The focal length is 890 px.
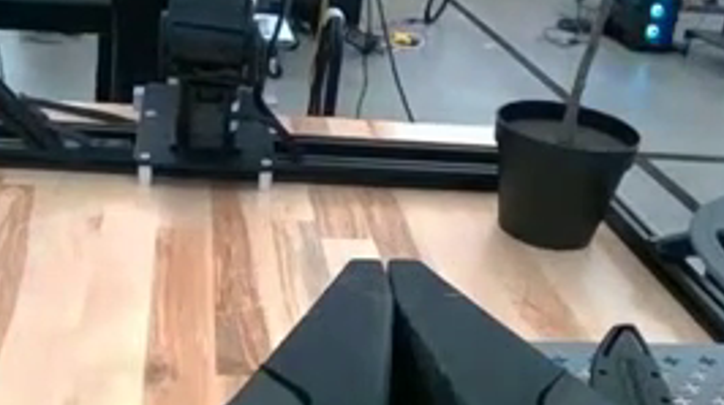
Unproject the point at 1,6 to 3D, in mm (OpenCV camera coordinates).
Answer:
(-462, -250, 1086)

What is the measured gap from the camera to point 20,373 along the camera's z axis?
0.513 metres

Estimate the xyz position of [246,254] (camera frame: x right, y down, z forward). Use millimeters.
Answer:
(-90, 39, 682)

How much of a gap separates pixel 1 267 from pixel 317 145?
1.119ft

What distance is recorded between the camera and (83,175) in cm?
76.7

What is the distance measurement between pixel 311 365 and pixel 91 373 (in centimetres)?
48.2

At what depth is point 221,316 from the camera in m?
0.599

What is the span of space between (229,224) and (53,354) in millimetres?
220

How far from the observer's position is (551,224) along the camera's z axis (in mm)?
748

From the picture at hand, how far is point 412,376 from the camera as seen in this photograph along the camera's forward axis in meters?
0.086

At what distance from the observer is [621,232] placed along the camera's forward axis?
80.1cm

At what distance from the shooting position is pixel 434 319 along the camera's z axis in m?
0.086

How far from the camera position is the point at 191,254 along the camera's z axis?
669mm

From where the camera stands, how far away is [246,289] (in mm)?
636

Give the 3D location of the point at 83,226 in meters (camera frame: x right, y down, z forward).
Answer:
(-0.220, 0.019, 0.685)

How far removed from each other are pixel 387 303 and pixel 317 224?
0.658 meters

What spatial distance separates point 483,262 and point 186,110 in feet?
0.955
